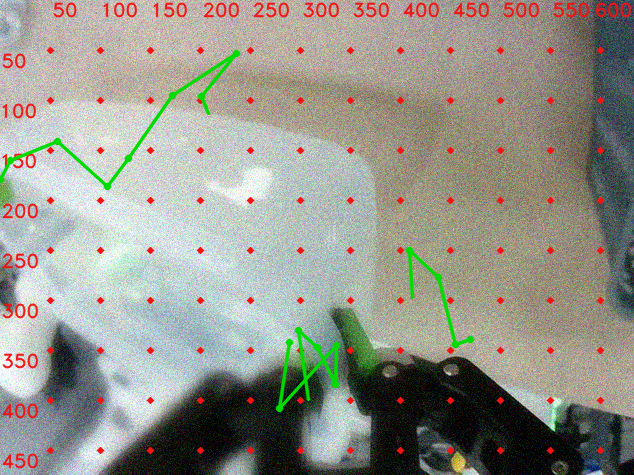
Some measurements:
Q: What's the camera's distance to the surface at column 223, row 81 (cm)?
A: About 31.1 cm.
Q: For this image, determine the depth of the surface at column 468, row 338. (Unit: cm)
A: About 35.9 cm.
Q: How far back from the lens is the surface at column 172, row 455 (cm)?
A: About 8.1 cm.
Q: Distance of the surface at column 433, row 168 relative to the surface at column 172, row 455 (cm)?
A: About 25.9 cm.
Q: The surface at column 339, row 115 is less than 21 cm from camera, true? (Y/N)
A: N.
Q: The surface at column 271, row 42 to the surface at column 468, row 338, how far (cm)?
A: About 32.2 cm.
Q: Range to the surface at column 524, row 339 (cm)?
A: About 33.3 cm.
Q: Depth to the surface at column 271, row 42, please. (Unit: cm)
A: About 27.6 cm.
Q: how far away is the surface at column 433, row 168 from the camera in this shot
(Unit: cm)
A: About 28.4 cm.
